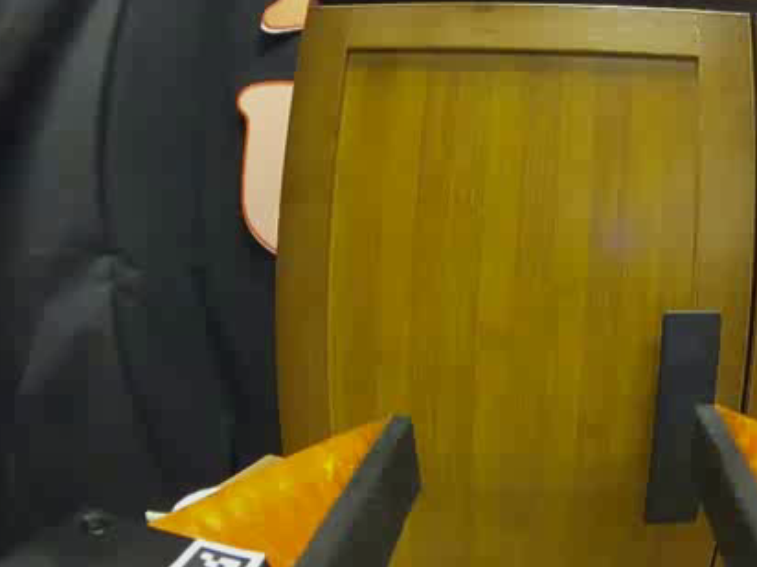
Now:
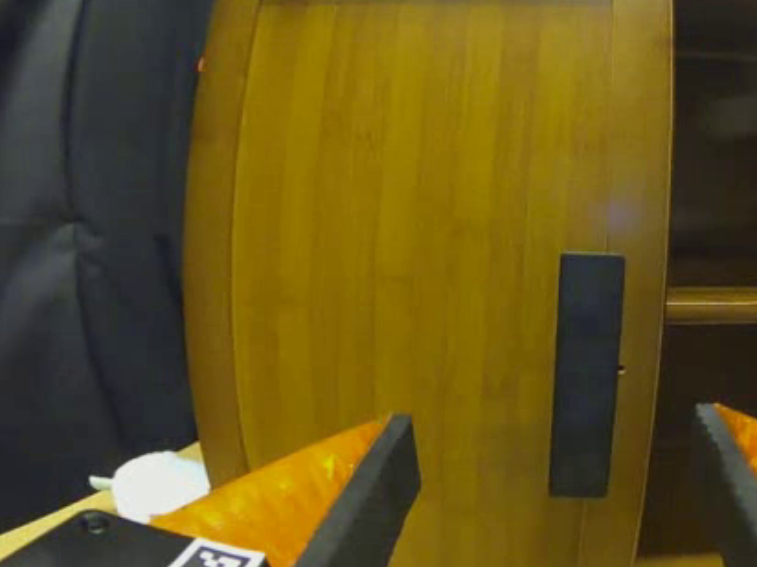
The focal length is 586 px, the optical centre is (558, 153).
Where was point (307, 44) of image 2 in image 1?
[399, 108]
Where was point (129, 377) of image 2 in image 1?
[167, 407]
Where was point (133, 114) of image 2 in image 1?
[169, 145]
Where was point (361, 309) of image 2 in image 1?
[460, 363]
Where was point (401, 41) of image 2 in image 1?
[496, 107]
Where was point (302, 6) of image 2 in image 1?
[391, 69]
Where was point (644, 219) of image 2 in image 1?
[731, 276]
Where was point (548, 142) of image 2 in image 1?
[642, 206]
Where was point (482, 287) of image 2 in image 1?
[579, 341]
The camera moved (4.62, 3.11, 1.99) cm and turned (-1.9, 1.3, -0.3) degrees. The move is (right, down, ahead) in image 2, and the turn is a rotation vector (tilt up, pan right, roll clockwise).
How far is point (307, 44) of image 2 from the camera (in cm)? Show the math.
Same point in image 1: (399, 108)
Lens distortion: too large to triangulate
Depth ≈ 32.3 cm
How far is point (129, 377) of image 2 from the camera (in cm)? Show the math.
Same point in image 1: (167, 407)
Lens distortion: too large to triangulate
Depth ≈ 76.1 cm
